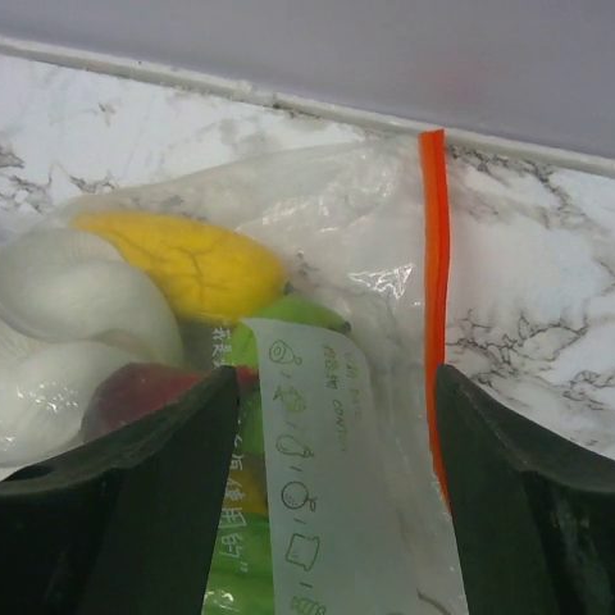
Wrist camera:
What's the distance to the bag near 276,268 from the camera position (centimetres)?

23.9

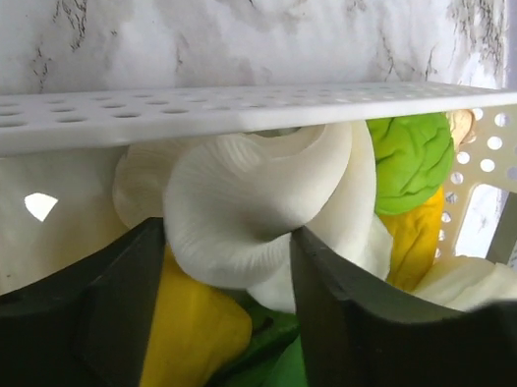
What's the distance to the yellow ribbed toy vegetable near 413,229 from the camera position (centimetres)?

24.2

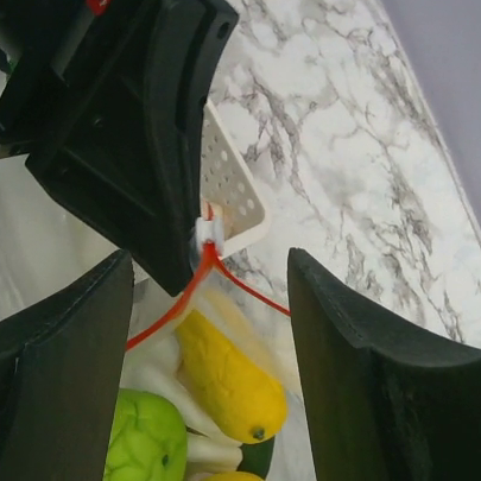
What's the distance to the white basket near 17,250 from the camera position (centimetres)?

37.0

